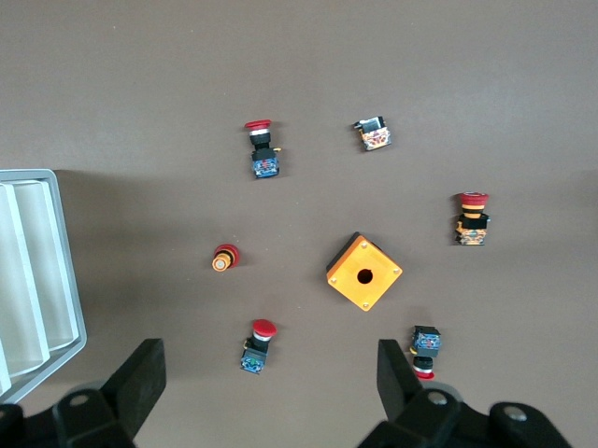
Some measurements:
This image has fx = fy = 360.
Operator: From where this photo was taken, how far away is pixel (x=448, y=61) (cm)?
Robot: 49.9 centimetres
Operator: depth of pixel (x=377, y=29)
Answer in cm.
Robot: 49.2 centimetres
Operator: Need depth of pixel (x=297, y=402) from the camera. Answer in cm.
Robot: 60.3 centimetres
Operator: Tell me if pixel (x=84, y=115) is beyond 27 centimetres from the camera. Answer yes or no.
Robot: yes
